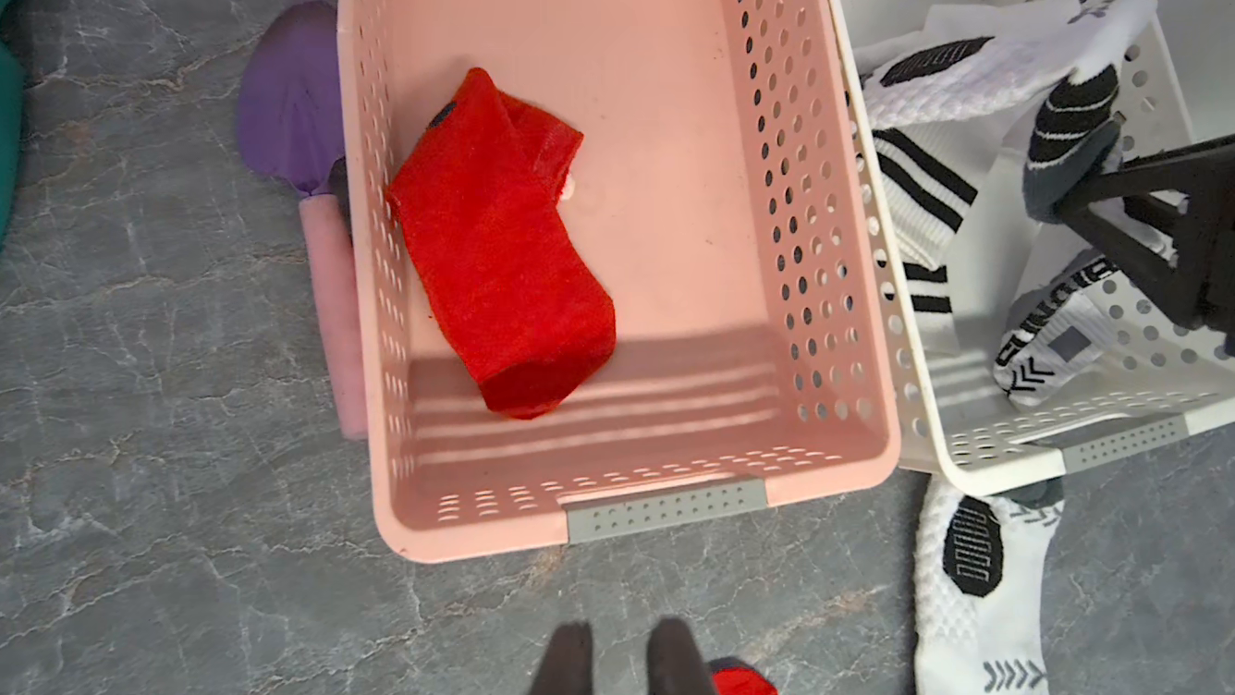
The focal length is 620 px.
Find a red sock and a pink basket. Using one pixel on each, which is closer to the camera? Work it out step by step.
Red sock: at (518, 300), depth ≈ 29.2 cm
Pink basket: at (634, 4), depth ≈ 36.1 cm
Compare the depths: 29.2 < 36.1
Closer to the camera: red sock
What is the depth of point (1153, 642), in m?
0.373
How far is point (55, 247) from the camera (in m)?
0.276
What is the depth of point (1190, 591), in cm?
38.6
